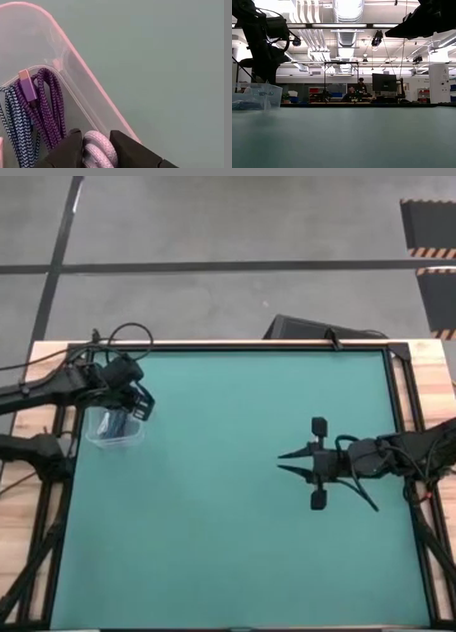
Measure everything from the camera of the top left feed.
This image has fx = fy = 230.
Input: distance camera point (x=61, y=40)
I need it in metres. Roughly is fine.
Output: Approximately 0.19 m.
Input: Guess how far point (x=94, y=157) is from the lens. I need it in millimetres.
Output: Around 85 mm.
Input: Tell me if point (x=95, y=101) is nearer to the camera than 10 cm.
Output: no
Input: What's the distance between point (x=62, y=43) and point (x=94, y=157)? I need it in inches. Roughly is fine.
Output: Around 5 in.
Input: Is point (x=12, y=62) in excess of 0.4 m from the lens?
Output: no
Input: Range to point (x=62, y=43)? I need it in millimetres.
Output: Roughly 194 mm from the viewpoint.
